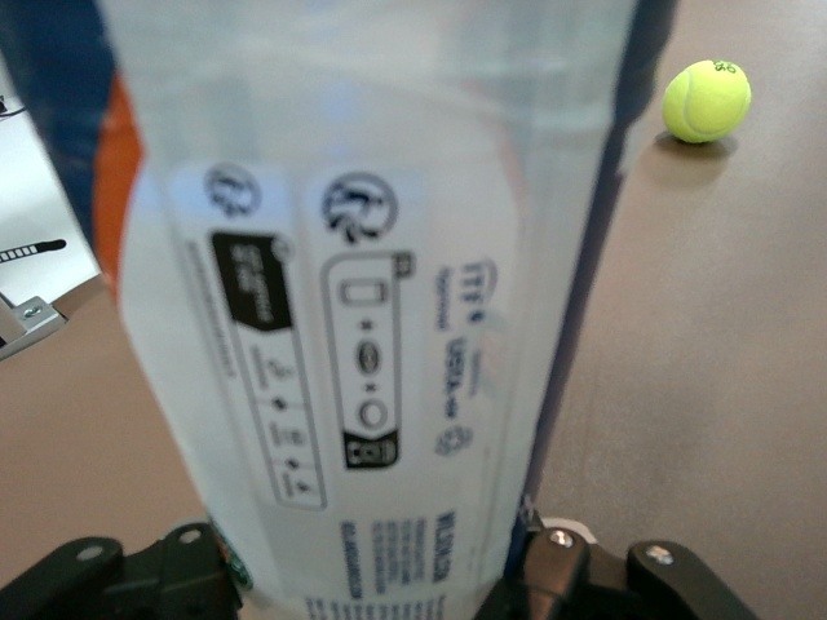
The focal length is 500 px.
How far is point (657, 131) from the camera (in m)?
0.474
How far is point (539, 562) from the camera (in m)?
0.103
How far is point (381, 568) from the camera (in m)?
0.077
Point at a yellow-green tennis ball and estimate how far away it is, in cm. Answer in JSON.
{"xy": [707, 100], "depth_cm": 40.1}
